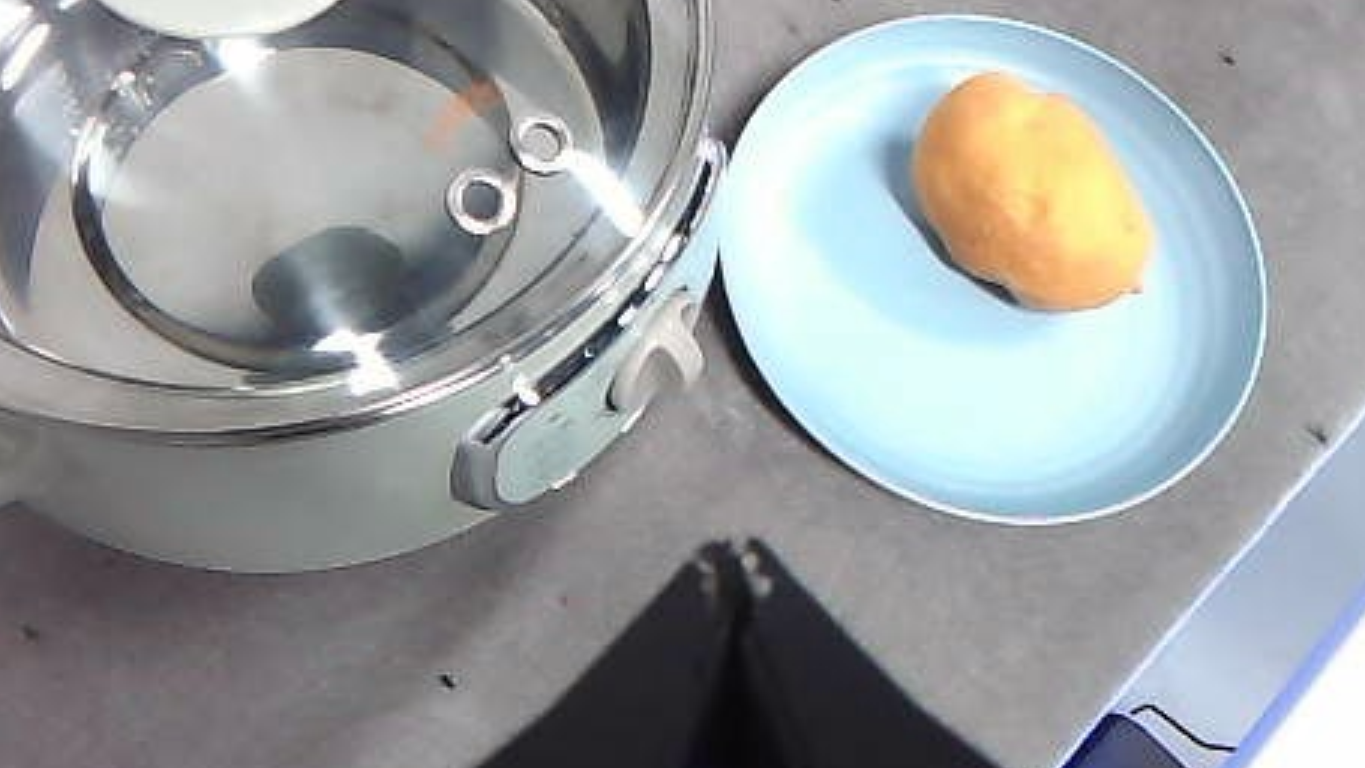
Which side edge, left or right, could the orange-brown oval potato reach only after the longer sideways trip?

Left.

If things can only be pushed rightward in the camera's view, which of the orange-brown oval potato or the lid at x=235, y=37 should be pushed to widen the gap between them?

The orange-brown oval potato.

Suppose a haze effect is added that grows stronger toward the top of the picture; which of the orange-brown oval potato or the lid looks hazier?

The lid.

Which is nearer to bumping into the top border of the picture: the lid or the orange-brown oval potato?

The lid.

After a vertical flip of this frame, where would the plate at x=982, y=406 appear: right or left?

Right.

